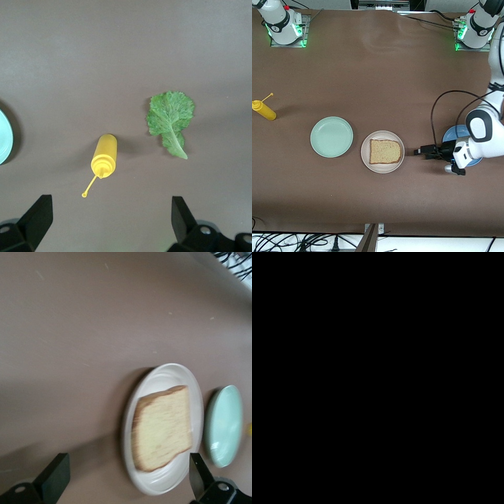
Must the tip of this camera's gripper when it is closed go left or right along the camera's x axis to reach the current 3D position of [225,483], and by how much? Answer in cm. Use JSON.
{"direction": "right", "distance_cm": 4.8}

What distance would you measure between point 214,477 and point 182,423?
0.26 meters

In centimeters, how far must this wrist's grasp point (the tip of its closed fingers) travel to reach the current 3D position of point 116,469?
12.3

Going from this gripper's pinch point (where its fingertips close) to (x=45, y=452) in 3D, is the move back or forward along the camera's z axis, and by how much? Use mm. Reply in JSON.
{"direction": "forward", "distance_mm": 43}

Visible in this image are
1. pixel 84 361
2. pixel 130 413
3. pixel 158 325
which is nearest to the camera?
pixel 84 361

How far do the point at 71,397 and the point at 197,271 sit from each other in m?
0.38

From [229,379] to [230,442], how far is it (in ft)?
0.57

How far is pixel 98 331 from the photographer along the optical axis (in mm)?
249

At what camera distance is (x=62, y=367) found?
219 millimetres

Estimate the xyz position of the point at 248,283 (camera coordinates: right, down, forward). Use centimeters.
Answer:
(41.9, -32.3, 66.1)

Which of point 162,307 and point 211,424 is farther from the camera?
point 211,424

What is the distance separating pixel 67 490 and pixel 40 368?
134 millimetres

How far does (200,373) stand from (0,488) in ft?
1.25

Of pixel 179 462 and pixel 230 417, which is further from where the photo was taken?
pixel 230 417

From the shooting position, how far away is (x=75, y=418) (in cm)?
23.0

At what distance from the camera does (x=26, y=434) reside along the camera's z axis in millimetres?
196

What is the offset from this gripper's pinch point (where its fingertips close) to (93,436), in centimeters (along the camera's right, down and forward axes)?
(-4.2, 0.6, 8.2)

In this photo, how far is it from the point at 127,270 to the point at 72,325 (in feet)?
0.41

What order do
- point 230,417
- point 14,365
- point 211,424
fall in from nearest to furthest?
point 14,365 < point 211,424 < point 230,417

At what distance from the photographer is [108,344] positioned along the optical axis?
0.26 m

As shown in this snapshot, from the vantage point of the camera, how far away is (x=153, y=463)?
291 mm

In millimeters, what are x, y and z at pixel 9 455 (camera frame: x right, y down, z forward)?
(-102, 69, 186)

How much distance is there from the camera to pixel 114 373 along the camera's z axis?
10.49 inches

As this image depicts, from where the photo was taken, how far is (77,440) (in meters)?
0.23

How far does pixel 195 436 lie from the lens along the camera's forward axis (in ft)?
1.25

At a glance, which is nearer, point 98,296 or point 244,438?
point 98,296

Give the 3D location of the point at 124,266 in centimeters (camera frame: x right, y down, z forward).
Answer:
(-0.2, -15.0, 27.7)
